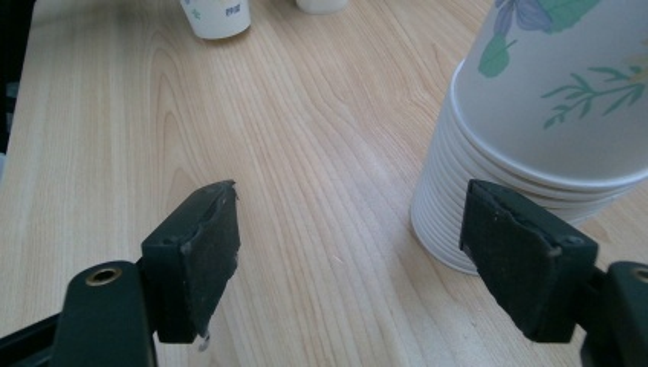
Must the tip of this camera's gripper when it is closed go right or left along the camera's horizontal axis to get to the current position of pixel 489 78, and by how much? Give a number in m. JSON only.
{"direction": "right", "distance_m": 0.040}

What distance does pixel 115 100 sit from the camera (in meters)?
0.275

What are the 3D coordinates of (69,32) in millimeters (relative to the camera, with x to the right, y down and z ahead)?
(-255, -151, 331)

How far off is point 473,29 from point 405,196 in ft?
0.595

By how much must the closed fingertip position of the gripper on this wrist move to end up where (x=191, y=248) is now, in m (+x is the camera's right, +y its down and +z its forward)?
(-0.036, 0.007, -0.044)

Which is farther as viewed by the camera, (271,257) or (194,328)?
(271,257)

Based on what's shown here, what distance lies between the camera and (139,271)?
0.220 feet

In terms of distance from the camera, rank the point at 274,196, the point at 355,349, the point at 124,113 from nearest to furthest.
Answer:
the point at 355,349 < the point at 274,196 < the point at 124,113

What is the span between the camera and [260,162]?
23.1 cm

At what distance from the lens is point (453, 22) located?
0.972ft

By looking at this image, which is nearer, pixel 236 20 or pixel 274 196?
pixel 274 196

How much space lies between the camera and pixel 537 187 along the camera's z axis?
4.15 inches

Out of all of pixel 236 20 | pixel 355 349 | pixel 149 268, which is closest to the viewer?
pixel 149 268

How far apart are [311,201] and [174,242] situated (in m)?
0.148

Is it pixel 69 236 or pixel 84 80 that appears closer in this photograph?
pixel 69 236

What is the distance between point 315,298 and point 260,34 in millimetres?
244

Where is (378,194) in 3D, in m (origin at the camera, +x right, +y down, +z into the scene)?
(0.035, 0.008, 0.210)

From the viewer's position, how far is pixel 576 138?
8.9 centimetres

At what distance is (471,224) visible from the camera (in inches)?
3.67

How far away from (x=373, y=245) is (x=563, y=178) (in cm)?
11.0

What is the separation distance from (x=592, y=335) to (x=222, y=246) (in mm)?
83

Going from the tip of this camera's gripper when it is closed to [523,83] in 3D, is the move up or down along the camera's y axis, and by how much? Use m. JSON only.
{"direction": "up", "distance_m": 0.033}

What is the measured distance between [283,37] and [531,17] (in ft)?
0.836

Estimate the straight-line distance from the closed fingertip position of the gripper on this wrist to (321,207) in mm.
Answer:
98

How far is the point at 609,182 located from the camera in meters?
0.099

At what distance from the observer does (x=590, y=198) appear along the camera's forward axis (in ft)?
0.344

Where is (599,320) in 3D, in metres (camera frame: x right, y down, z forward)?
(0.052, 0.026, 0.062)
